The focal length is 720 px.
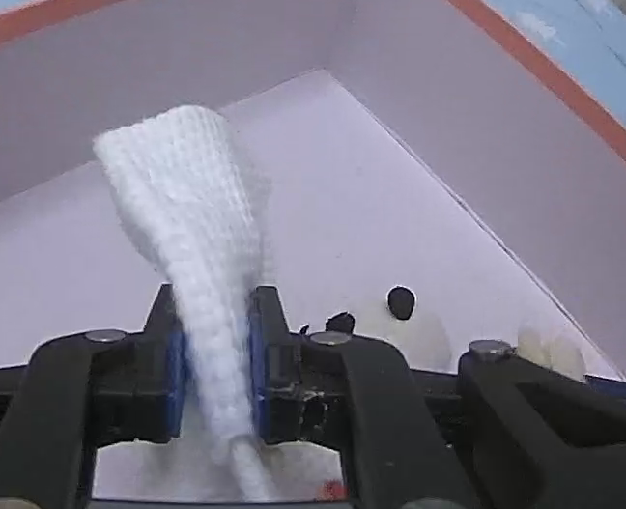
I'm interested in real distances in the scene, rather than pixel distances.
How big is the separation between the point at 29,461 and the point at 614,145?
0.319 m

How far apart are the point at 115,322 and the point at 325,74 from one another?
214 millimetres

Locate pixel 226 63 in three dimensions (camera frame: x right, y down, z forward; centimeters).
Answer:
(-4.5, -10.0, 37.0)

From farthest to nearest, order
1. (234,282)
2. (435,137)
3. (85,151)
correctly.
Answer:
(435,137) → (85,151) → (234,282)

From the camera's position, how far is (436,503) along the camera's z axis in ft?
0.224

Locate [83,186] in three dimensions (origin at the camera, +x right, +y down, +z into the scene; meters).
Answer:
(-0.114, -0.032, 0.348)

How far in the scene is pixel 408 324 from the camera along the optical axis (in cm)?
29.3

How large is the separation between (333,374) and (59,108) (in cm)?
24.4

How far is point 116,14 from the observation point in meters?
0.289

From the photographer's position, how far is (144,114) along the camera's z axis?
35.7 cm

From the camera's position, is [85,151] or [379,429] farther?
[85,151]

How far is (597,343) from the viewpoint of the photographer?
388mm

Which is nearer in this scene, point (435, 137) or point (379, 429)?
point (379, 429)

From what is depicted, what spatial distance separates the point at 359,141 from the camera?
0.427m

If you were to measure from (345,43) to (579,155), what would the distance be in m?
0.161

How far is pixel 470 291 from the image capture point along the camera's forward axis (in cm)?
39.1

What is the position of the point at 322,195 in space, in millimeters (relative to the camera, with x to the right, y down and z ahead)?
(5, -32, 397)

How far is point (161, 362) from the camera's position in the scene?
4.08 inches

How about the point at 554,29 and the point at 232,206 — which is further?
the point at 554,29

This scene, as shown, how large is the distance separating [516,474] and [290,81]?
0.373m

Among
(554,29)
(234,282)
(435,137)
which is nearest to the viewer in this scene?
(234,282)

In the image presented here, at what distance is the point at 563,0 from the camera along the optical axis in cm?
62.0

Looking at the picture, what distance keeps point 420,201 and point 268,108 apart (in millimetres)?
104
